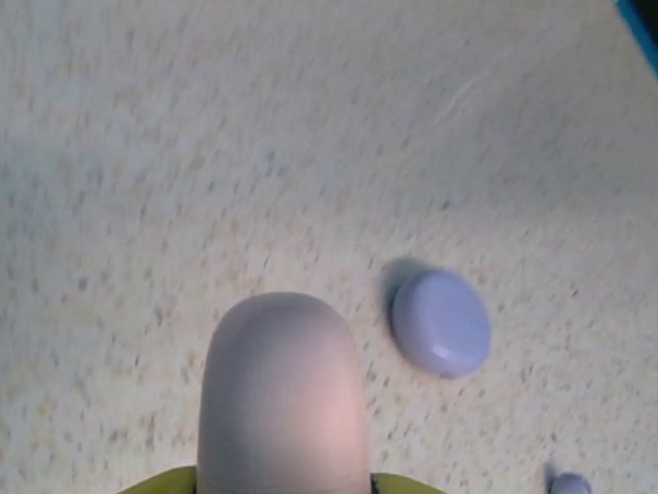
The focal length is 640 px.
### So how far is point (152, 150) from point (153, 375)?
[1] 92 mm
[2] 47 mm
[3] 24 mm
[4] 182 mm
1

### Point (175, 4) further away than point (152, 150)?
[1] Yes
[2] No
1

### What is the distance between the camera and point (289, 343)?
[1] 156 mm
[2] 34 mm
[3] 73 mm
3

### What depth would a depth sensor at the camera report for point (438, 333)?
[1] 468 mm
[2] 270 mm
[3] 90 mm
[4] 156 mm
2

